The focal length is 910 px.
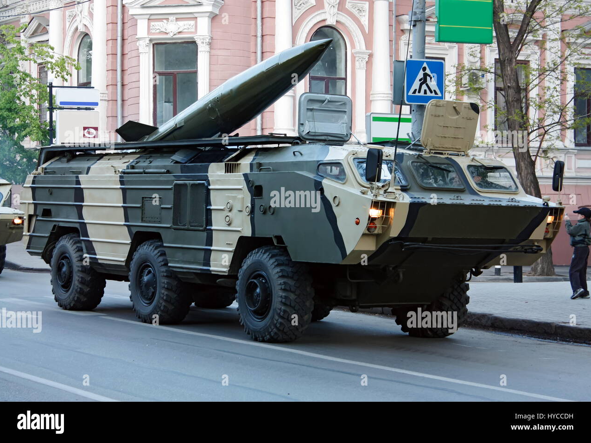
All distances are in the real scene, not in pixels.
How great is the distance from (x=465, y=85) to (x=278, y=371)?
15.5 m

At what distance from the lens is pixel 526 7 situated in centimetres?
2203

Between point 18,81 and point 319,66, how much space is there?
949 cm

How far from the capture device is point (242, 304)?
1048 cm

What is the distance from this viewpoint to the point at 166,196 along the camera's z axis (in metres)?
11.7

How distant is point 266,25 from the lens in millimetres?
25844

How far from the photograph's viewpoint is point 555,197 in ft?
92.6

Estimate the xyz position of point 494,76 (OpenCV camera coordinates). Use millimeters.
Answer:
(6133, -4457, 28033)

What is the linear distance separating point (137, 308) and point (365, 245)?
4.17 m

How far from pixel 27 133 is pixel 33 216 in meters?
14.4

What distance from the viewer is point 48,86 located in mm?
22920

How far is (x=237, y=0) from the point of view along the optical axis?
25718mm

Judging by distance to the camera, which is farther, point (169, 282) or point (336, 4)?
point (336, 4)

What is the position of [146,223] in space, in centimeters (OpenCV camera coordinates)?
(-196, 2, 1202)

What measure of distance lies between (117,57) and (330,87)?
249 inches

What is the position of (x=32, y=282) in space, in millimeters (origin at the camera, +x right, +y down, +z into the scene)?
(-5220, 1209, 18061)

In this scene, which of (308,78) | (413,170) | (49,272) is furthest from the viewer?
(308,78)

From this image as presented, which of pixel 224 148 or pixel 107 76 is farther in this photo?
pixel 107 76

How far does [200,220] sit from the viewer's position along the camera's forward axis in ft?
36.9

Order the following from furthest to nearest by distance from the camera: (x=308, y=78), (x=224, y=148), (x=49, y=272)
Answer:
(x=308, y=78), (x=49, y=272), (x=224, y=148)

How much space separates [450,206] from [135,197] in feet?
15.3

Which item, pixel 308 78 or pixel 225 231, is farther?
pixel 308 78

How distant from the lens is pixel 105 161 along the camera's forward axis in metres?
13.4
